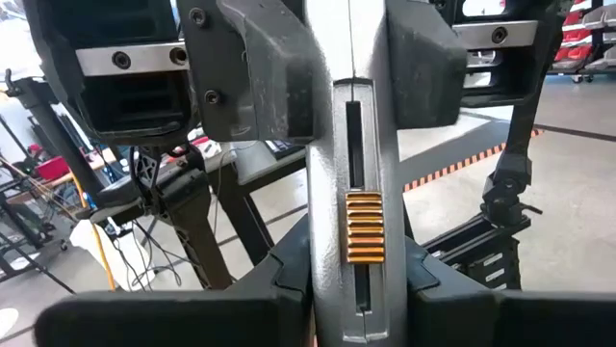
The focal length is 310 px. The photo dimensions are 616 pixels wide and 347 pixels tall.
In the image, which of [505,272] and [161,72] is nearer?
[161,72]

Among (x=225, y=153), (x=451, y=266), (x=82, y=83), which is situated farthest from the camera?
(x=225, y=153)

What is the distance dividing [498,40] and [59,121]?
1096mm

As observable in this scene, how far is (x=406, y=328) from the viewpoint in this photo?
0.201 ft

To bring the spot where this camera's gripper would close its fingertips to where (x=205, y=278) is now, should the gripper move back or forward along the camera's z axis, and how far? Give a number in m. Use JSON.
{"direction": "forward", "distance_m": 0.388}

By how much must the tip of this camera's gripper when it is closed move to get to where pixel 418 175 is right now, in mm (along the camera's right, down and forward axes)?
(868, -24, 2429)

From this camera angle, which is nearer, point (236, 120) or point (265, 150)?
point (236, 120)

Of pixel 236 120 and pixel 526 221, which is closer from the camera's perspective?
pixel 236 120

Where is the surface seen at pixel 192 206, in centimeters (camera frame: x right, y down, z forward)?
(-16.8, 4.3, 44.4)

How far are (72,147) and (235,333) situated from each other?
110.2cm

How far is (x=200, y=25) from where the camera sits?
99 mm

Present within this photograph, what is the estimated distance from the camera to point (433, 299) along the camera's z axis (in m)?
0.054

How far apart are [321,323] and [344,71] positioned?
5.0cm

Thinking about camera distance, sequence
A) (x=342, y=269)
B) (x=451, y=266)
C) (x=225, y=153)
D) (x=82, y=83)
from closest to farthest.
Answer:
(x=342, y=269)
(x=82, y=83)
(x=451, y=266)
(x=225, y=153)

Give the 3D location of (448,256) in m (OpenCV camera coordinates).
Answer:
(0.283, 0.165, 0.637)

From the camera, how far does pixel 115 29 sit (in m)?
0.115

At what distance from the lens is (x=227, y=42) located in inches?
4.03

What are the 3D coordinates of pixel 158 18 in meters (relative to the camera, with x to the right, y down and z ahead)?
(-0.058, -0.060, 0.118)

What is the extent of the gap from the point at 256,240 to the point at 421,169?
193.2cm

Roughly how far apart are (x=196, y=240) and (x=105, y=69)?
0.388 meters

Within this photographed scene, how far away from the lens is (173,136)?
0.128 meters

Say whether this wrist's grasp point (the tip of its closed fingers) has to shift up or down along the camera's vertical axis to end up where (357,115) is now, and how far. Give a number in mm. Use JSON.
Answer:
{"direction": "up", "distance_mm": 31}

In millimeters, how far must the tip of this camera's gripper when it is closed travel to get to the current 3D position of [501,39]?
103

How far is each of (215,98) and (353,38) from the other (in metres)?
0.062

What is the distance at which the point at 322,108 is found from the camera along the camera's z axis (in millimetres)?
63

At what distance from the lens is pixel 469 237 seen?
2.209 feet

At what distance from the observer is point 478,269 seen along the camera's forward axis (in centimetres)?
64.3
